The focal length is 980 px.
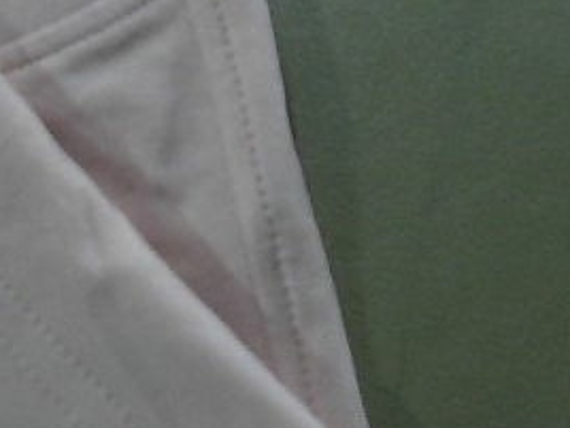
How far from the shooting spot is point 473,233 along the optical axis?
0.15m

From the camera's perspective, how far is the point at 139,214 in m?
0.15

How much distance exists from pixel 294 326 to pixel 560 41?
0.06 meters

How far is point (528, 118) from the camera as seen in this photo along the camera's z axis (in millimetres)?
150

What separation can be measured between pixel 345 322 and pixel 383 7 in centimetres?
4.8

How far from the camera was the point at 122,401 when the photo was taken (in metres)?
0.15

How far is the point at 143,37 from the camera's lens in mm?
150

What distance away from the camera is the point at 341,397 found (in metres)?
0.15

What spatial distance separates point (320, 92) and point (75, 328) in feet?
0.17

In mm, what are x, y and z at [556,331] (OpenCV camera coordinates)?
(40, 17, 151)

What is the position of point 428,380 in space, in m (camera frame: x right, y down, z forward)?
(0.021, 0.025, 0.151)

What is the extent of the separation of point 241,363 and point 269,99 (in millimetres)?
40

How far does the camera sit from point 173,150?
0.15m

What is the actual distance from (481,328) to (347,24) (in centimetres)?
5.0

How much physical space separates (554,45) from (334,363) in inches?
2.30

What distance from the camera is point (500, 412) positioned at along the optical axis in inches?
5.94

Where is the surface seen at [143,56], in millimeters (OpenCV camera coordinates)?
(-22, -24, 150)

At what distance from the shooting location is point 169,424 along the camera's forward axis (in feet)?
0.49
